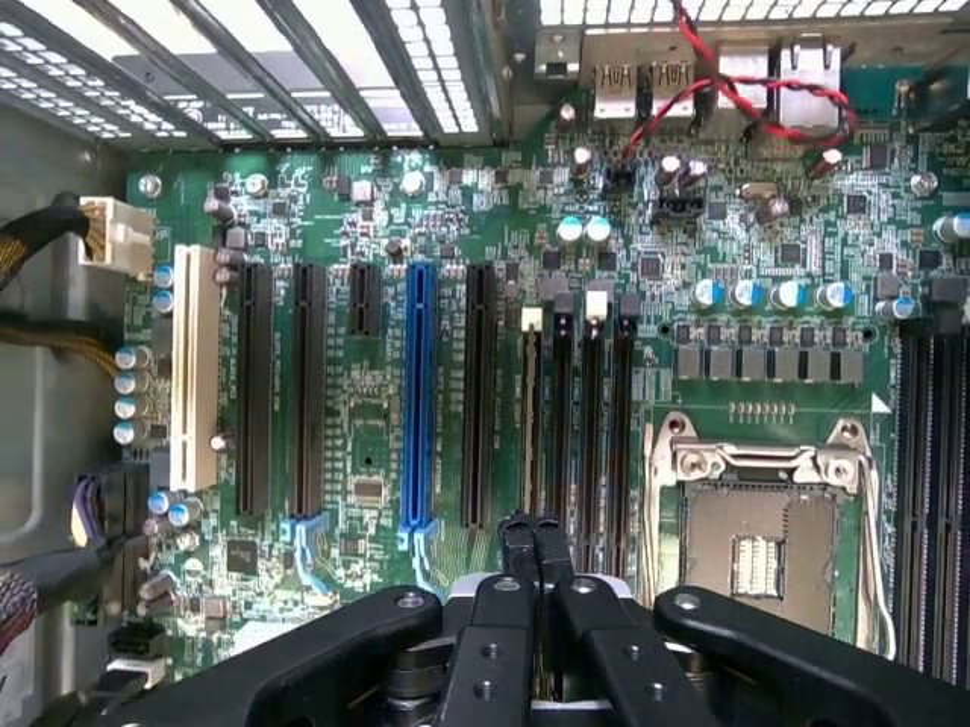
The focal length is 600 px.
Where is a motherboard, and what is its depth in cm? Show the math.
Pixel: (391, 349)
Endpoints: (117, 387), (900, 361)
Apparent size = sqrt((900 - 117)^2 + (387 - 361)^2) = 783 px
Real size ≈ 27.2 cm
Depth = focal length * real size / apparent size = 600 * 27.2 / 783 = 20.8 cm
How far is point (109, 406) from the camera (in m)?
0.222
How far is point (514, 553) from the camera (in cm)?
13.5
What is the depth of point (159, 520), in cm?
21.4
